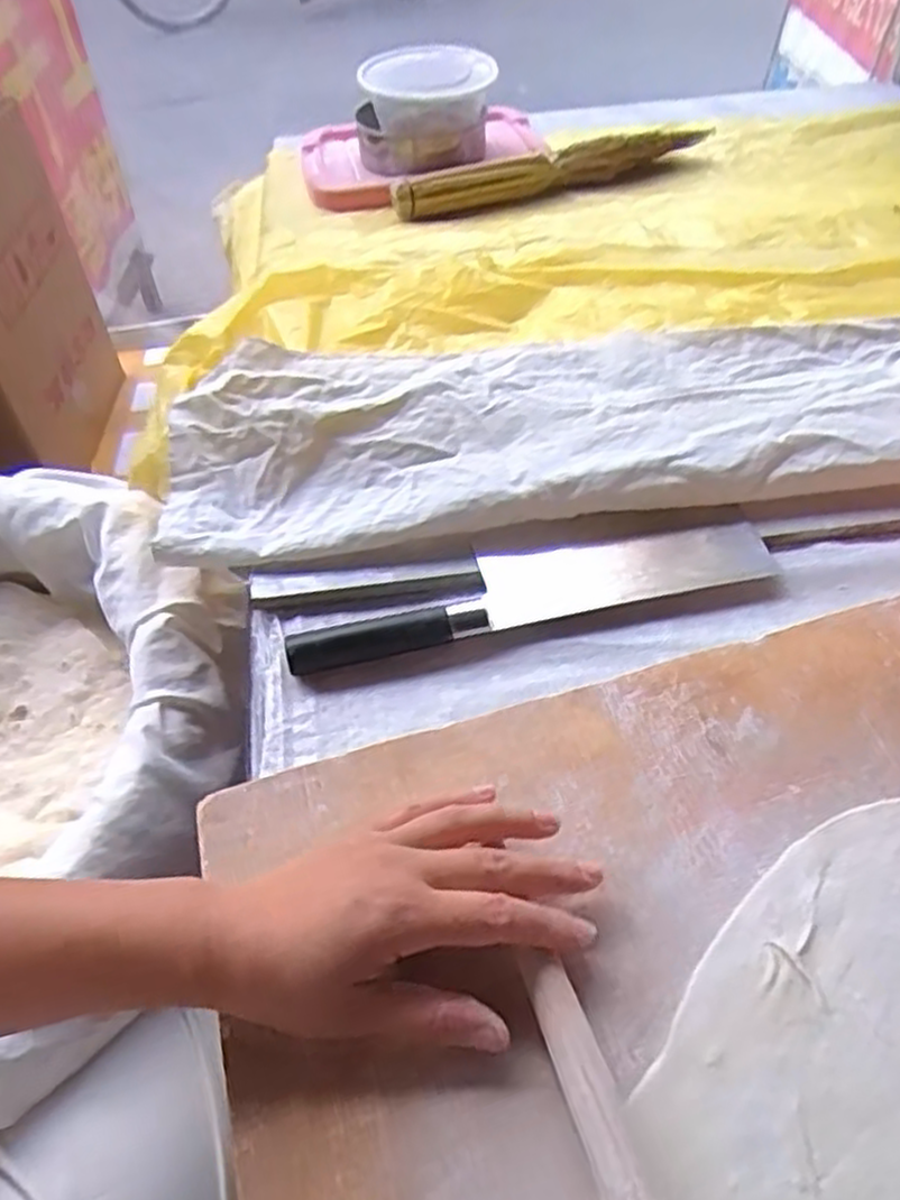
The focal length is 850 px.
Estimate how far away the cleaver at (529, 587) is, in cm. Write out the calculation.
Edges: (287, 637), (761, 538)
Physical span ≈ 29.9 cm
Span in the image = √((761 − 287)² + (637 − 538)²) = 484 px
Depth = focal length × physical span ÷ span in the image = 850 × 29.9 ÷ 484 = 52.5 cm
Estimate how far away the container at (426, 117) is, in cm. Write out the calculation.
Edges: (356, 76), (497, 76)
Physical span ≈ 15.5 cm
Span in the image = 497 − 356 = 141 px
Depth = focal length × physical span ÷ span in the image = 850 × 15.5 ÷ 141 = 93.4 cm
